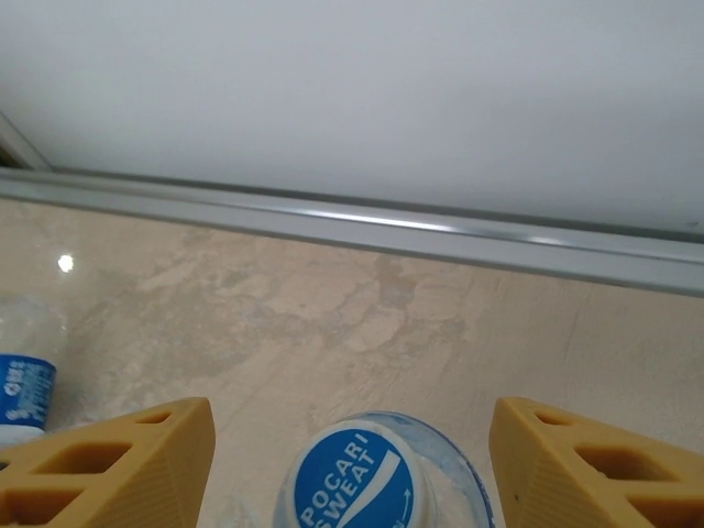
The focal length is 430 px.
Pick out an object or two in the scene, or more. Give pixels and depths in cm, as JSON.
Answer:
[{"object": "blue Pocari Sweat cap", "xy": [352, 484], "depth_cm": 9.1}, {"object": "metal rail", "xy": [363, 226], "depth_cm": 34.6}]

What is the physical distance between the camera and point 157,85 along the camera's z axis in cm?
39.8

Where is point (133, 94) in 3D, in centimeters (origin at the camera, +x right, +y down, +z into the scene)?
(-21.0, -16.3, 41.8)

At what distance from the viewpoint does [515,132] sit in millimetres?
321

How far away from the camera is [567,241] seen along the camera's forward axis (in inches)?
12.13

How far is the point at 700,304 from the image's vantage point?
0.260 metres

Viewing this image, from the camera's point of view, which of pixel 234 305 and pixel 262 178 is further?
pixel 262 178

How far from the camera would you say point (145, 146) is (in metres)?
0.480

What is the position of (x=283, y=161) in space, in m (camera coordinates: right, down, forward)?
(-0.065, -0.099, 0.427)

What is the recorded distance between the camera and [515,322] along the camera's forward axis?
0.899 ft

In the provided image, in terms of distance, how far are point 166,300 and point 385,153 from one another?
218 mm

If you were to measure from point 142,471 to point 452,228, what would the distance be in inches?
11.76

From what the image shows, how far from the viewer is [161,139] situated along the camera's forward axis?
18.14 inches

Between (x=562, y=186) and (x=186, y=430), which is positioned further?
(x=562, y=186)

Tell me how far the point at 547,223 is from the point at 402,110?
15.7 centimetres

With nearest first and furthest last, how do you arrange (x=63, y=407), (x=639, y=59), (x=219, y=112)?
(x=639, y=59) → (x=63, y=407) → (x=219, y=112)

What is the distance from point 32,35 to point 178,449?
1.580 feet

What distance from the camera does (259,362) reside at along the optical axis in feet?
0.950
